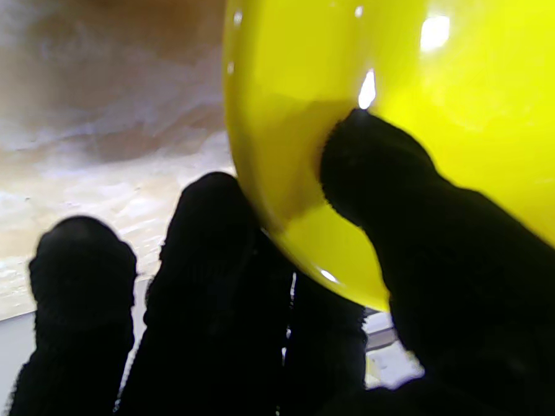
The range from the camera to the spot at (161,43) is 75 mm.
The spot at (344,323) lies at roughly 105 mm from the camera.
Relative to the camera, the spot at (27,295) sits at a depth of 245 mm.
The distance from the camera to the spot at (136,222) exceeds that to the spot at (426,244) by 113 mm.
